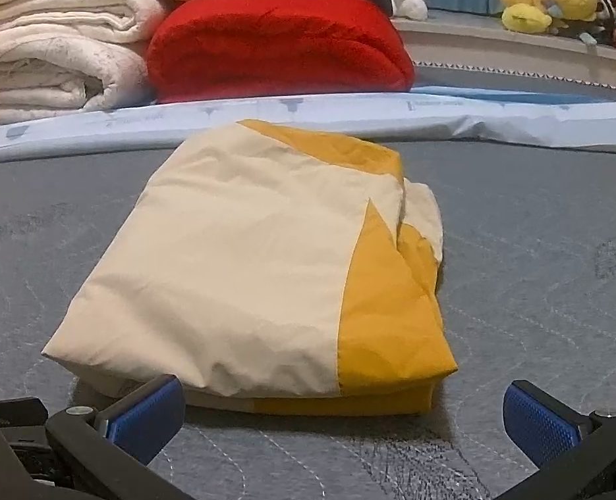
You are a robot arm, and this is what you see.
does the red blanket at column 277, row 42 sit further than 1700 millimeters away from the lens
No
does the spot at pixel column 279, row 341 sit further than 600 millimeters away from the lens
No
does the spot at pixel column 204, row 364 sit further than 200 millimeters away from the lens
Yes
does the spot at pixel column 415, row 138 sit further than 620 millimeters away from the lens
Yes
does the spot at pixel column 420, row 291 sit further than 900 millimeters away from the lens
No
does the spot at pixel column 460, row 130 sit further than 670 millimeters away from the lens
Yes
